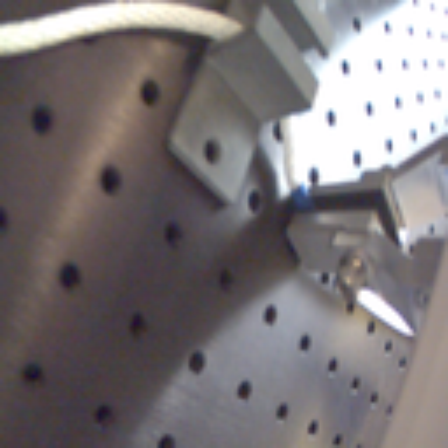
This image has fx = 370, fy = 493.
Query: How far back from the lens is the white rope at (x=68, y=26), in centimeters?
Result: 8.8 cm
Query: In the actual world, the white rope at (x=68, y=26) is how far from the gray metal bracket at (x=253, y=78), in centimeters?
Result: 5.9 cm
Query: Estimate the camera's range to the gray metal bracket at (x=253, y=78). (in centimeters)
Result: 11.6 cm
